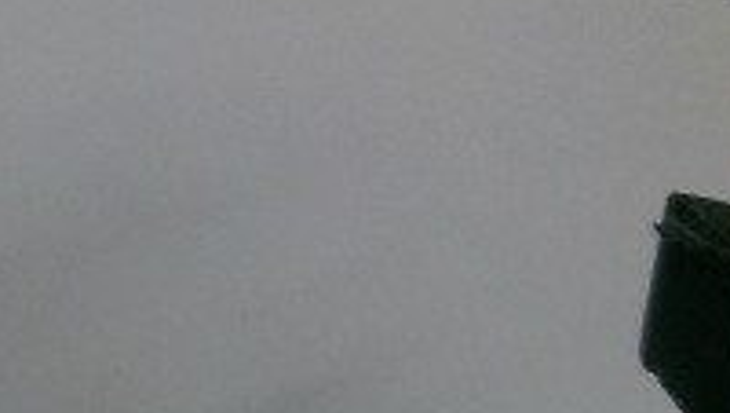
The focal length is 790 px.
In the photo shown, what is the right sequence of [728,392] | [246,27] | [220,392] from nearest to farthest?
[728,392] → [220,392] → [246,27]

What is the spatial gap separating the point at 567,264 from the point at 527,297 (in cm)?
1.7

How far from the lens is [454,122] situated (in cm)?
23.9

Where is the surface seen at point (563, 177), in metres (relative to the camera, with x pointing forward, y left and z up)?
(0.233, -0.053, 0.008)

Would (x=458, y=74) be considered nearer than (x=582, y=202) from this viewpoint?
No

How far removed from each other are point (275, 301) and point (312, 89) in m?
0.079

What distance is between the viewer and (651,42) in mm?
291

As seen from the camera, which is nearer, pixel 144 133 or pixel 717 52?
pixel 144 133

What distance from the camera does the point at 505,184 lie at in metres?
0.226

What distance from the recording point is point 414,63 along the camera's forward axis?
25.5 cm

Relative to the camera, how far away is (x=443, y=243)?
8.12 inches

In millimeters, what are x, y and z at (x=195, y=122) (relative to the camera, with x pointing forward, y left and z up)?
(215, 47, 23)

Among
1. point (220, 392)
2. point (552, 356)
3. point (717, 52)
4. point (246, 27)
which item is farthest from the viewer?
point (717, 52)

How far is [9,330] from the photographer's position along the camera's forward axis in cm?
15.9

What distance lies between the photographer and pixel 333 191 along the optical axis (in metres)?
0.209

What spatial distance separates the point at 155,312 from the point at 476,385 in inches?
2.82

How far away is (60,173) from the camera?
0.630 feet

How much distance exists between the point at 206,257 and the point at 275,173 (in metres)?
0.035

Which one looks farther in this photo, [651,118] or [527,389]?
[651,118]

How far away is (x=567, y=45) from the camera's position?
0.918 feet

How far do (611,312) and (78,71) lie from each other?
15.5 centimetres

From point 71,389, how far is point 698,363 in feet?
0.380

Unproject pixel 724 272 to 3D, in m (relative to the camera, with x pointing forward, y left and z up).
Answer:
(0.085, -0.034, -0.006)
